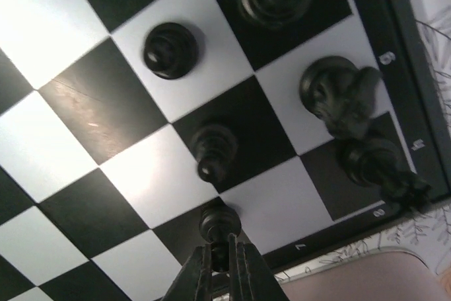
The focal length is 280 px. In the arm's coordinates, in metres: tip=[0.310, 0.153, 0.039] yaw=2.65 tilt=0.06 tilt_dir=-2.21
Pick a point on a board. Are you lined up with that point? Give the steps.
Board: at (104, 125)
Where the gripper would land: (225, 256)
Gap right in the image: about -0.041 m
Gap up in the image: about 0.044 m
Image right, in the arm's axes = (cos(yaw), sin(yaw)) = (cos(2.65), sin(2.65)) = (-0.882, 0.472)
Image up, in the arm's axes = (-sin(yaw), cos(yaw)) = (-0.472, -0.882)
Move = gap right * image right + gap up * image up = -0.041 * (-0.882, 0.472) + 0.044 * (-0.472, -0.882) = (0.015, -0.058) m
Goal = tip + move = (0.310, 0.153) + (0.015, -0.058) = (0.325, 0.095) m
Length of the move = sqrt(0.015^2 + (-0.058)^2) = 0.060 m
Lined up (within 0.02 m)? 0.060 >= 0.02, so no
